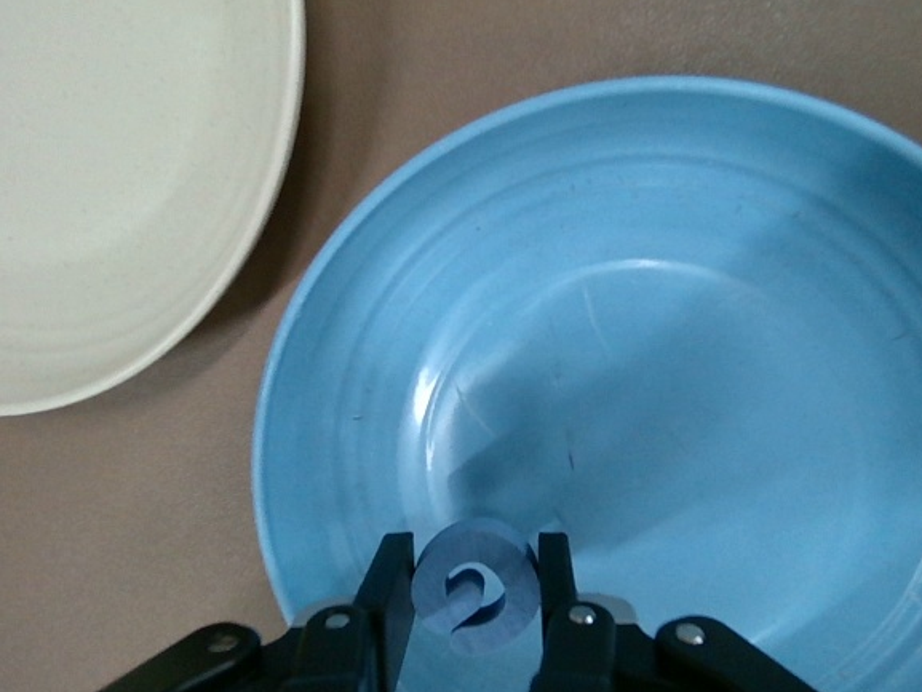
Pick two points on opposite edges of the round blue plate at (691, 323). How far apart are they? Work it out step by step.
Physical size ≈ 13.6 cm
Edges: (631, 603), (723, 81)
Apparent size = √((723 − 631)² + (603 − 81)²) = 530 px
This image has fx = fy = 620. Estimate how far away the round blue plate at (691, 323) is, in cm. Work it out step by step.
Distance from the camera = focal length × physical size ÷ apparent size = 620 × 13.6 ÷ 530 = 15.9 cm
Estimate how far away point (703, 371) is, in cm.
16.1
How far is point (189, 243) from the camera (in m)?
0.171
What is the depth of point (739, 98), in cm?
13.0
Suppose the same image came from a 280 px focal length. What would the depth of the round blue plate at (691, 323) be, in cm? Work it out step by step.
Distance from the camera = focal length × physical size ÷ apparent size = 280 × 13.6 ÷ 530 = 7.2 cm
